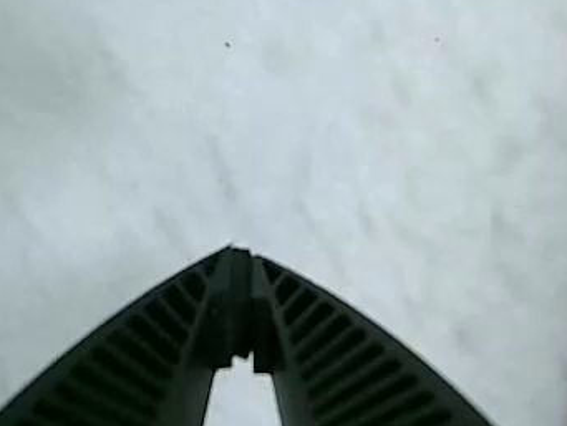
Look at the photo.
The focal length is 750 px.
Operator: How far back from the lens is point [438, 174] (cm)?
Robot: 17.1 centimetres.
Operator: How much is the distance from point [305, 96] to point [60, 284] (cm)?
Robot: 7.6 centimetres.
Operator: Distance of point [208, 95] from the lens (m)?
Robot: 0.162 metres.
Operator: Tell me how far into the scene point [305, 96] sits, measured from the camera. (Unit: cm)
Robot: 16.3 centimetres.
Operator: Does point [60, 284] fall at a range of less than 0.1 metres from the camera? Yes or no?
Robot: No.
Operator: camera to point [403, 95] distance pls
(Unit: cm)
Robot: 16.3 centimetres.
